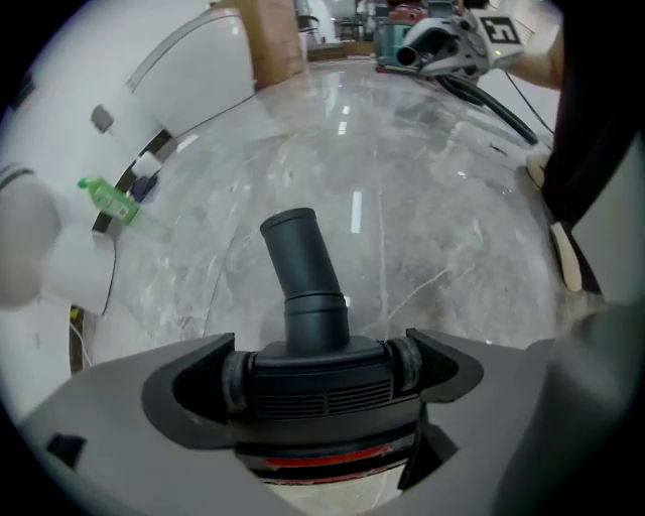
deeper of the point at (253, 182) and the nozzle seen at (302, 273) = the point at (253, 182)
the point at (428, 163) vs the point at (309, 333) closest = the point at (309, 333)
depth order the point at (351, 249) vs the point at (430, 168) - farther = the point at (430, 168)
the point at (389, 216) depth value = 15.6 cm
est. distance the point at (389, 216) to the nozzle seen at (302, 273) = 12.0 cm
